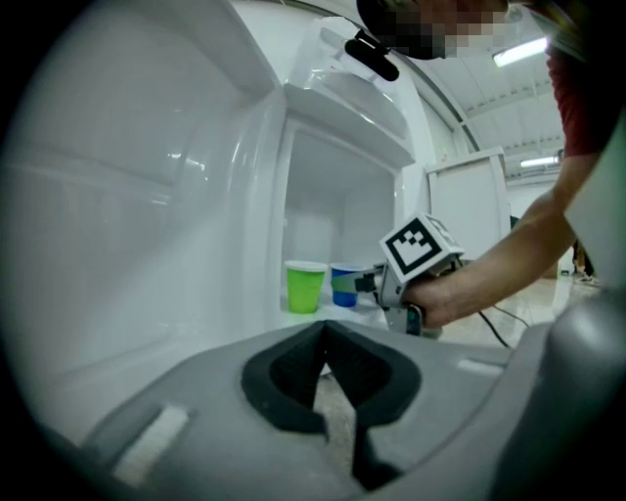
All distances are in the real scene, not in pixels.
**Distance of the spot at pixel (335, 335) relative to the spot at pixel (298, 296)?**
5.4 inches

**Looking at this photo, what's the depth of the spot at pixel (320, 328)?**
3.7 inches

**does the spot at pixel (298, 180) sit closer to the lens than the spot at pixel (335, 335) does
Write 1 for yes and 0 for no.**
0

